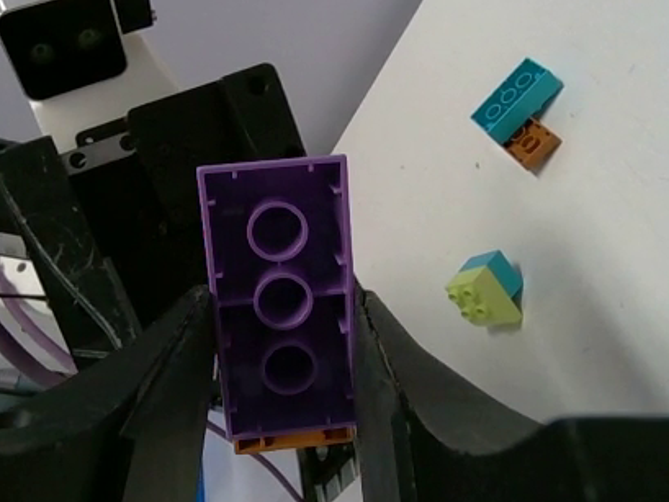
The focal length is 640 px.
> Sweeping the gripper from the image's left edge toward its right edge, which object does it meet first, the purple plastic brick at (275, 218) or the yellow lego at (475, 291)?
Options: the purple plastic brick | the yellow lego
the purple plastic brick
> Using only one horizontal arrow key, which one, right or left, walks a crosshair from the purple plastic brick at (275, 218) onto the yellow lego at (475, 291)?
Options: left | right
right
